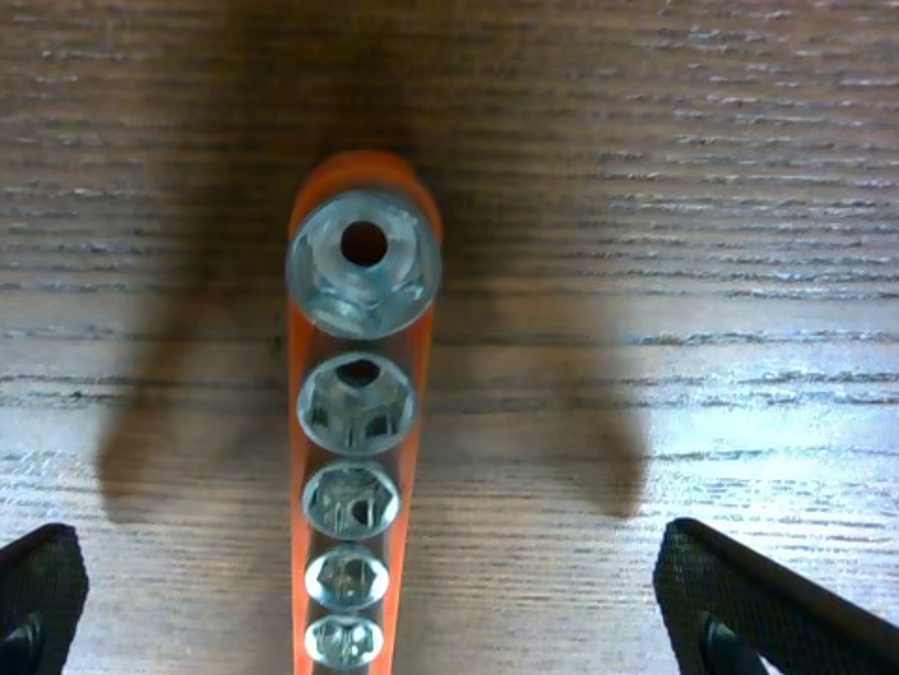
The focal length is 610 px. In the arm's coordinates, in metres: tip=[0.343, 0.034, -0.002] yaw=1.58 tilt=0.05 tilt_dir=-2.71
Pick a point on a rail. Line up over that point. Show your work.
Rail: pixel (304, 460)
Where the gripper would land: (369, 554)
Gap right in the picture ~ -0.009 m
Gap up in the picture ~ 0.024 m
Picture right, in the arm's axes = (cos(yaw), sin(yaw)) = (cos(1.58), sin(1.58)) = (-0.009, 1.000)
Picture up, in the arm's axes = (-sin(yaw), cos(yaw)) = (-1.000, -0.009)
Move = gap right * picture right + gap up * picture up = -0.009 * (-0.009, 1.000) + 0.024 * (-1.000, -0.009) = (-0.024, -0.009) m
New position = tip + move = (0.343, 0.034) + (-0.024, -0.009) = (0.319, 0.025) m
Distance to move = sqrt((-0.024)**2 + (-0.009)**2) = 0.026 m
Lined up already (within 0.02 m)? 0.026 >= 0.02, so no
